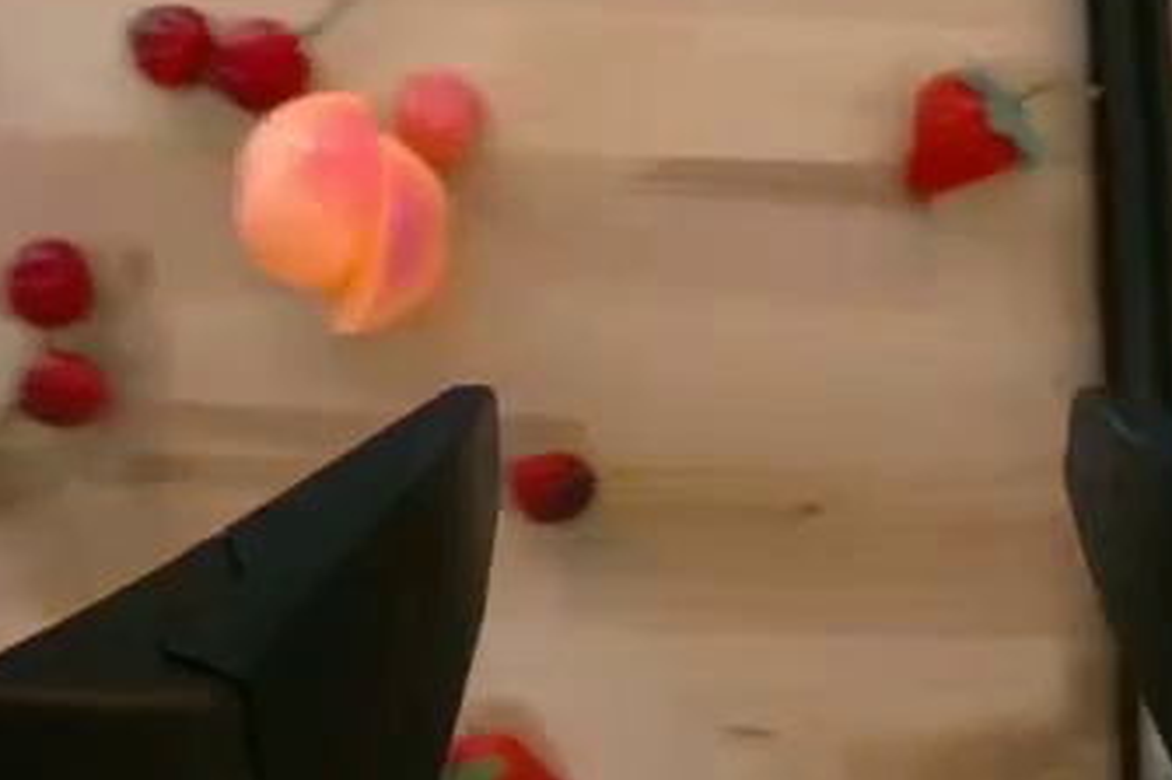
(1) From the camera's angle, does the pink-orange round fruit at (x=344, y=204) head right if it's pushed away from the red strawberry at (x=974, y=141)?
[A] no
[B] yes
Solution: [A]
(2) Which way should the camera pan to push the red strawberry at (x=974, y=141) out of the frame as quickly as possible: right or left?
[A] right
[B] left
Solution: [B]
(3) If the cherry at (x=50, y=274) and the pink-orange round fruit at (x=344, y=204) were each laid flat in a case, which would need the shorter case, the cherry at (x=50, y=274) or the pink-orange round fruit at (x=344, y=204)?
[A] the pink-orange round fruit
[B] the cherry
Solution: [B]
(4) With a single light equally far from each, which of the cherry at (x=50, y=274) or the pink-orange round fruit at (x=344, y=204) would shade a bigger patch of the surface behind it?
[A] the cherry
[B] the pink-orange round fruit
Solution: [B]
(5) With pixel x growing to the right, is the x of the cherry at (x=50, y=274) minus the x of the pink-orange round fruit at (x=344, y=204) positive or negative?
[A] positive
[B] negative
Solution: [B]
